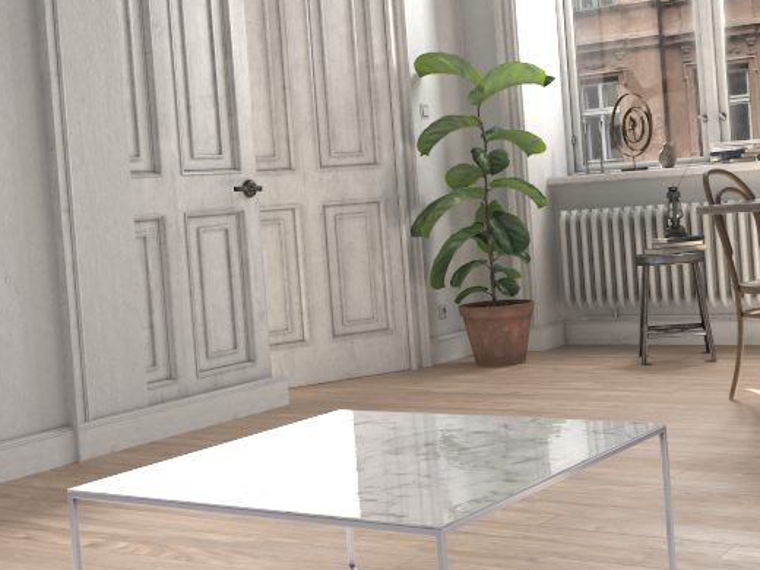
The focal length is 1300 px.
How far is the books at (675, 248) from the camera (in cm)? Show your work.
Edge pixels: (646, 249), (705, 250)
Real span ≈ 29.4 cm
Apparent span = √((705 - 646)² + (250 - 249)²) = 59 px
Depth = focal length × real span / apparent span = 1300 × 29.4 / 59 = 647.8 cm
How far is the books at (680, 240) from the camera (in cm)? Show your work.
Edge pixels: (649, 242), (704, 240)
Real span ≈ 26.9 cm
Apparent span = √((704 - 649)² + (242 - 240)²) = 55 px
Depth = focal length × real span / apparent span = 1300 × 26.9 / 55 = 635.8 cm
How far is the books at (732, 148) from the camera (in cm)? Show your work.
Edge pixels: (710, 149), (759, 148)
Real span ≈ 25.7 cm
Apparent span = √((759 - 710)² + (149 - 148)²) = 49 px
Depth = focal length × real span / apparent span = 1300 × 25.7 / 49 = 681.8 cm
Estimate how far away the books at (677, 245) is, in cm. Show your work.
Edge pixels: (649, 244), (705, 245)
Real span ≈ 27.5 cm
Apparent span = √((705 - 649)² + (245 - 244)²) = 56 px
Depth = focal length × real span / apparent span = 1300 × 27.5 / 56 = 638.4 cm
